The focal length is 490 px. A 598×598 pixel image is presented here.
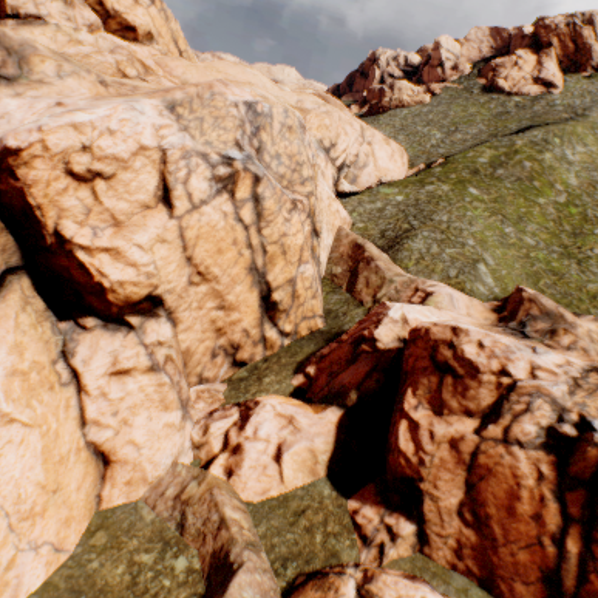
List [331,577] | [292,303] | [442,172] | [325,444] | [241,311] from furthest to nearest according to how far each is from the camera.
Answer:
1. [442,172]
2. [292,303]
3. [241,311]
4. [325,444]
5. [331,577]

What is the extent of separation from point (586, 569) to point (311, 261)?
20.0 meters

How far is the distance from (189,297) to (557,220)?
36.5 metres

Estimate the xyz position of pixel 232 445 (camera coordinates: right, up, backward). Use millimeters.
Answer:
(-2904, -6264, -23018)

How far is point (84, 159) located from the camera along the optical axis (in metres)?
20.5

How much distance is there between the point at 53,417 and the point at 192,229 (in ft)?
31.7

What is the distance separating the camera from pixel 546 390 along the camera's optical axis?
19.0 m

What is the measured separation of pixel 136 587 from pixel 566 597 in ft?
44.7

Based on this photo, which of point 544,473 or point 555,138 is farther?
point 555,138

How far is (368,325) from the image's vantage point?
27.3 meters

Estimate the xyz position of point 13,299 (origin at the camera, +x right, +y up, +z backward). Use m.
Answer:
(-12.14, 0.16, -21.45)

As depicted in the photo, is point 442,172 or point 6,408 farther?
point 442,172

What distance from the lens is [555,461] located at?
17.5 meters

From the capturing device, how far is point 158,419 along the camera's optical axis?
2240 centimetres

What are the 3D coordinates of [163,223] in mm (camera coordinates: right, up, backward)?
(-6228, 3610, -22551)

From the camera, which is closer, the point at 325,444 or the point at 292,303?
the point at 325,444

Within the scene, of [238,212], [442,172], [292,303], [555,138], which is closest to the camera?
[238,212]

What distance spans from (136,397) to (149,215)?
8.04 m

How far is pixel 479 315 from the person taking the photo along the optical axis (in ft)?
105

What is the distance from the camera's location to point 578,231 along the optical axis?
1742 inches

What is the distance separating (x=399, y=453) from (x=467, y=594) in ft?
15.6

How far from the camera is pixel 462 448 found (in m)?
19.1

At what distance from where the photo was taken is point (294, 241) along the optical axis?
2899cm
